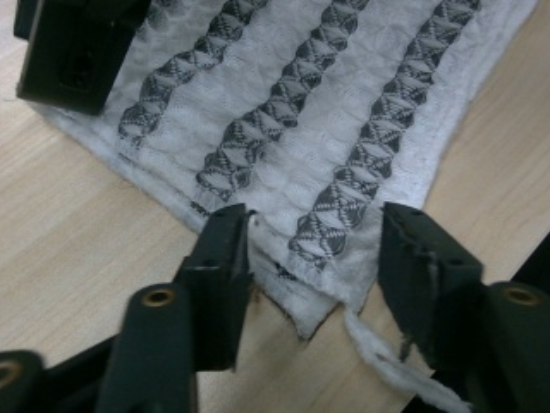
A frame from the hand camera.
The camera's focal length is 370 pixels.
Input: what is distance of the table at [24, 214] to the camera
Measure in inches.
Output: 4.9 inches
Input: From the camera, how far is the striped towel at [325, 110]? Measure in inches.
Output: 5.1 inches
Input: What's the as-the-crow-flies distance from the table at [24, 214] to the striped towel at [325, 110]? Measure in inches.
Output: 4.2 inches
Input: How far off is the surface at [91, 332] from whoever took this picture? Measure in inches.
Output: 4.3 inches
